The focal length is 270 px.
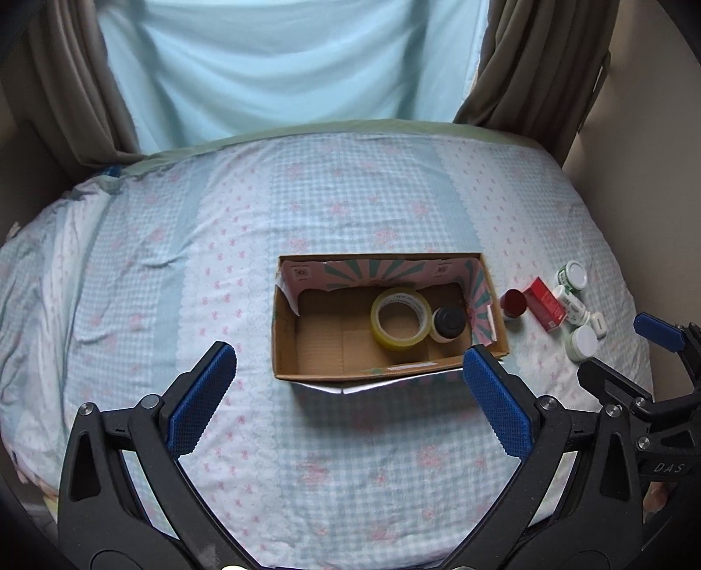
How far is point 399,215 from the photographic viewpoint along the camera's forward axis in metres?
0.540

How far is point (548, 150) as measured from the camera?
78.2 centimetres

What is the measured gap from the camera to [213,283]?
1.509 feet

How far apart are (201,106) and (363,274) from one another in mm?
885

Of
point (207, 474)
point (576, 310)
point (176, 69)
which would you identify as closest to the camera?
point (207, 474)

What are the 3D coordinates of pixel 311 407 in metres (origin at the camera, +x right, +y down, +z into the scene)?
(-0.059, 0.208, 0.368)

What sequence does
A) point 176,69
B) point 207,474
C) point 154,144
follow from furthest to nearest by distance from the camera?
point 154,144 → point 176,69 → point 207,474

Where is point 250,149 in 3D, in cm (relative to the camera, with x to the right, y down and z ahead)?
(-26.6, -31.6, 63.4)

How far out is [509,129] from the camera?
2.494 ft

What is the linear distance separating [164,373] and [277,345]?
0.262m

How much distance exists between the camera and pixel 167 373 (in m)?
0.372

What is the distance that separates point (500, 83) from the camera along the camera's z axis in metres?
0.593

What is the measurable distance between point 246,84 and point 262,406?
939 mm

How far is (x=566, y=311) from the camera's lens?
0.414 meters

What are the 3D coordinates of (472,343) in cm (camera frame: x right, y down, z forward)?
(20.1, 12.3, 40.5)

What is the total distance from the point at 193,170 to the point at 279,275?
1.601 ft

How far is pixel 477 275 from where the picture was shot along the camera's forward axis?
0.400 m

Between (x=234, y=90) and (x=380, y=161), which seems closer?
(x=380, y=161)

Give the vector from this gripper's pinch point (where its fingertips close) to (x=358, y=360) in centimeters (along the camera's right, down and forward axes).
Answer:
(1.2, 10.7, 27.5)

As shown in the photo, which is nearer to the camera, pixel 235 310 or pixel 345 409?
pixel 345 409

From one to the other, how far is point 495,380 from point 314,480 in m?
0.371

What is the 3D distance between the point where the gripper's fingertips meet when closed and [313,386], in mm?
206

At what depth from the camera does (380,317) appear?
0.439 metres

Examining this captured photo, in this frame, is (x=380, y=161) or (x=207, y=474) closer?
(x=207, y=474)

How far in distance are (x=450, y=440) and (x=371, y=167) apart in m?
0.582

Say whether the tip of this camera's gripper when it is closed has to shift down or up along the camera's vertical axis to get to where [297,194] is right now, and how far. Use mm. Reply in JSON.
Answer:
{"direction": "up", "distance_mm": 194}

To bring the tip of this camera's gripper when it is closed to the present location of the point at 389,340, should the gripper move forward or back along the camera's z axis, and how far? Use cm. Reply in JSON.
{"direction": "forward", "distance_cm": 25.4}
